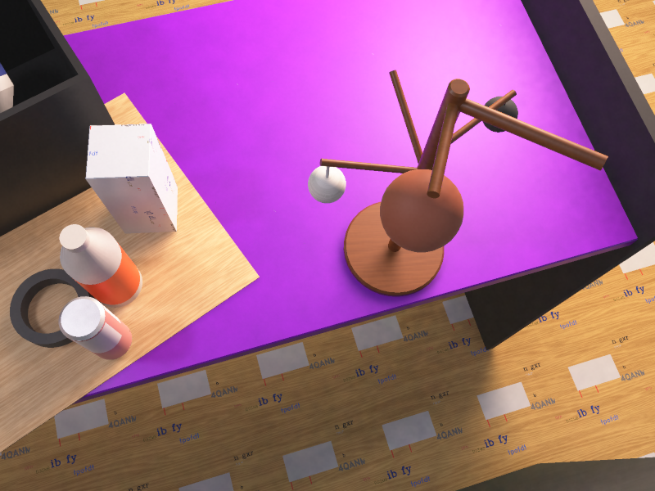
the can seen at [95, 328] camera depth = 72.6 cm
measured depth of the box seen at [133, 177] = 74.7 cm
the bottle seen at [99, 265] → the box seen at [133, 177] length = 11.1 cm
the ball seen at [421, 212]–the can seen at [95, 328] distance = 41.9 cm
